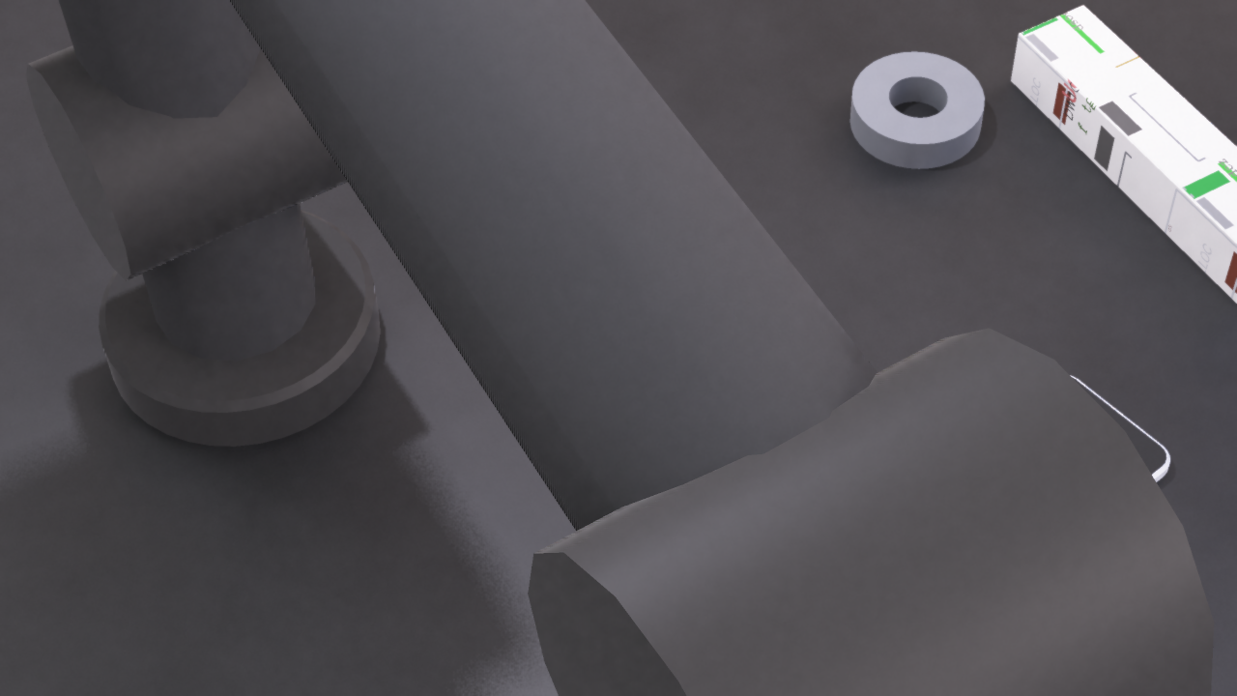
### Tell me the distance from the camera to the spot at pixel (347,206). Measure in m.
1.157 meters

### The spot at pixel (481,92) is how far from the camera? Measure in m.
0.530 meters

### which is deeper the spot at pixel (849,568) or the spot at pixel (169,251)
the spot at pixel (169,251)

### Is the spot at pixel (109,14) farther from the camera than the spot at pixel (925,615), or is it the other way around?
the spot at pixel (109,14)

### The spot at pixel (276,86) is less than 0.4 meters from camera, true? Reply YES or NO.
NO

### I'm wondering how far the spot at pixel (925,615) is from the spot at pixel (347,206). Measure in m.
0.762 meters

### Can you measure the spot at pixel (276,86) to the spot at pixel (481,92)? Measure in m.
0.428 meters

